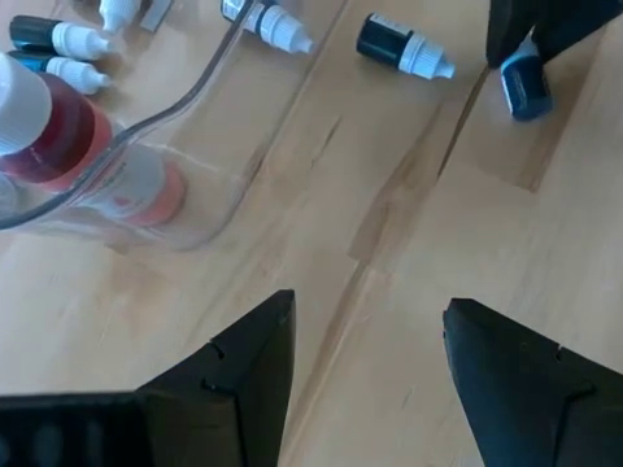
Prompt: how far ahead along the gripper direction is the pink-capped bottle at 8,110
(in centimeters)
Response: 2.0 cm.

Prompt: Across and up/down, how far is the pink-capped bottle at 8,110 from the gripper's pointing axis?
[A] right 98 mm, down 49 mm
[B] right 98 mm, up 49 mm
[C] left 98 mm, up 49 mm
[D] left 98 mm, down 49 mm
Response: C

